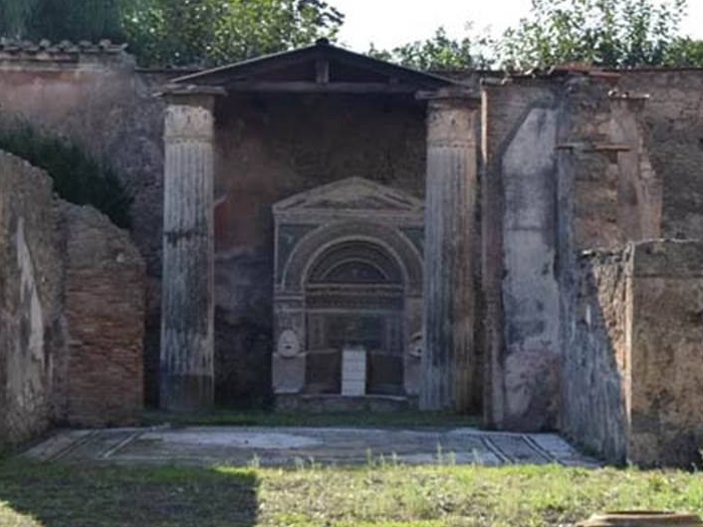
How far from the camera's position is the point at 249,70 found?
18051 millimetres

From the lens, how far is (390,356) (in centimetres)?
2040

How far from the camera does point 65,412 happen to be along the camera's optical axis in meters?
13.5

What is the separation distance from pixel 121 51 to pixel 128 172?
4.77ft

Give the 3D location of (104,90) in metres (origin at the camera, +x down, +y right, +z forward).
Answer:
(-2.09, -2.99, 20.26)

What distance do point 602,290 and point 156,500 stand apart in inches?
174

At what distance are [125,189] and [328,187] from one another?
2468 millimetres

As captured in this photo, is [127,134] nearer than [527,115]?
No

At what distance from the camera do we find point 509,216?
566 inches

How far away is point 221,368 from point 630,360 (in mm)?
10450

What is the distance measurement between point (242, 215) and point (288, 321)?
1546mm

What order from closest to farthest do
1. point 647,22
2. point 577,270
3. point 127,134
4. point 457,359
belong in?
point 577,270 < point 457,359 < point 127,134 < point 647,22

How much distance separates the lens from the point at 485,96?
1478cm

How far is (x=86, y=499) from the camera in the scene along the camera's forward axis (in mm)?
8254

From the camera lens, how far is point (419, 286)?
20.0 meters

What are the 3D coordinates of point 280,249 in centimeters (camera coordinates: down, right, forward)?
(-17, -85, 2006)

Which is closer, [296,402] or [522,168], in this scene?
[522,168]

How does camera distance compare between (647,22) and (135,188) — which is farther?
(647,22)

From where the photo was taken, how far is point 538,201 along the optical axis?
47.1 feet

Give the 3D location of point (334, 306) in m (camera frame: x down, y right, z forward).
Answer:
(0.53, -0.20, 20.56)

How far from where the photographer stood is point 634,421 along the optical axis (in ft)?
33.9

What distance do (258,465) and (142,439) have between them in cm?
265

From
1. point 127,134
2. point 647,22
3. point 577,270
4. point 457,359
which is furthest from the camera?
point 647,22
